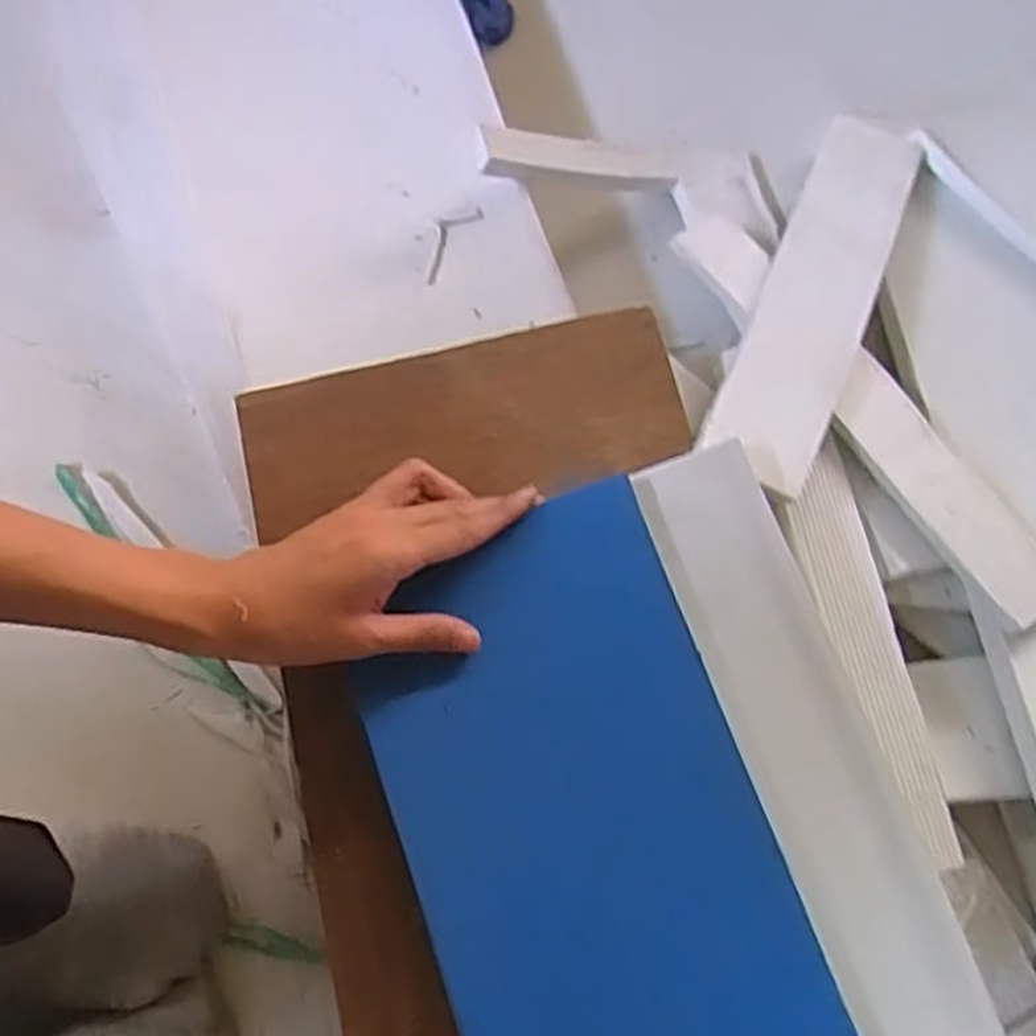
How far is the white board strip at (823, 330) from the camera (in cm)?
51.7
